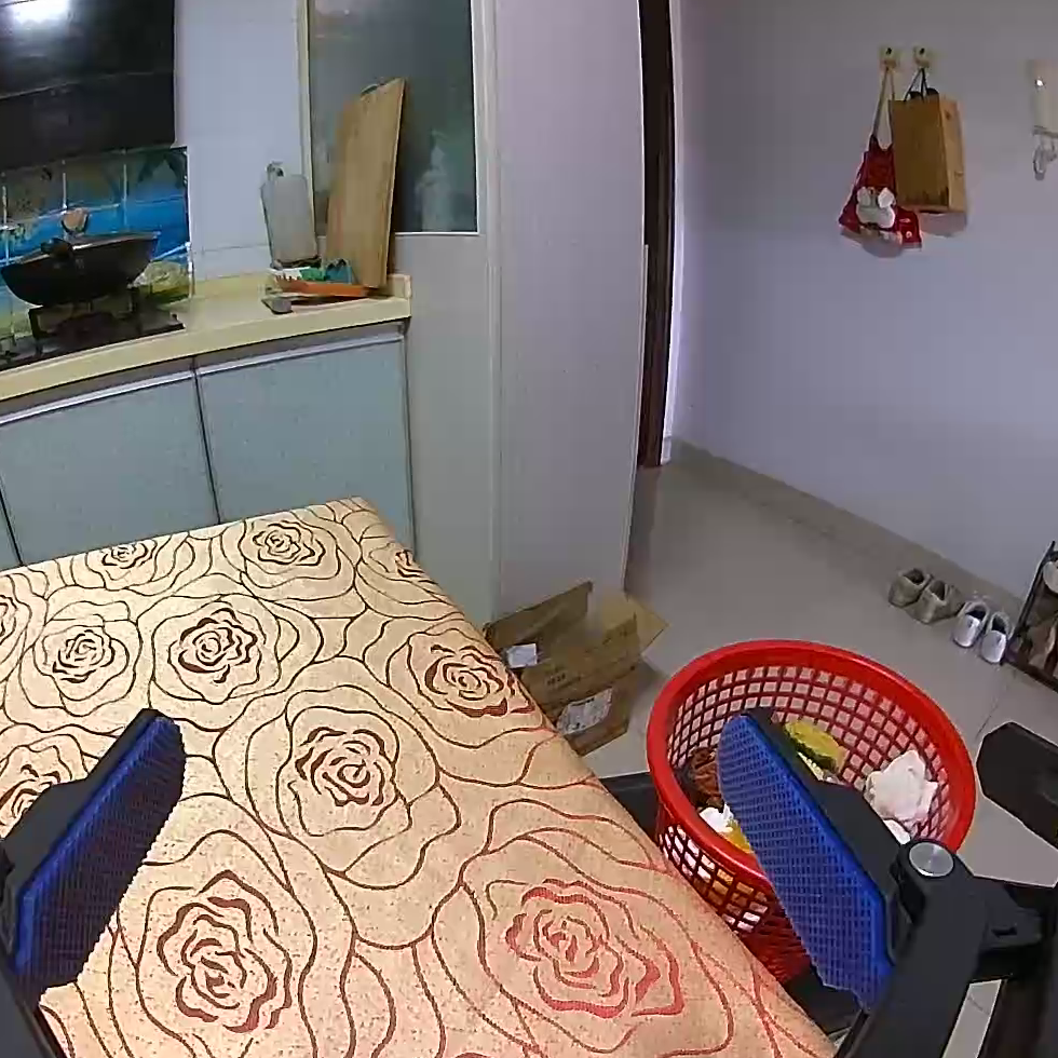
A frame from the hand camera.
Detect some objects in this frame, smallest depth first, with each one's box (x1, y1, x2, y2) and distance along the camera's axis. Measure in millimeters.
red plastic basket: [647, 641, 977, 981]; 376 mm
black wok: [1, 234, 157, 308]; 949 mm
cardboard box: [485, 583, 665, 754]; 1109 mm
wooden cutting board: [326, 79, 406, 290]; 1122 mm
cardboard box: [890, 93, 967, 214]; 1173 mm
shoe: [979, 611, 1012, 665]; 1288 mm
shoe: [952, 597, 991, 649]; 1348 mm
shoe: [910, 579, 961, 625]; 1454 mm

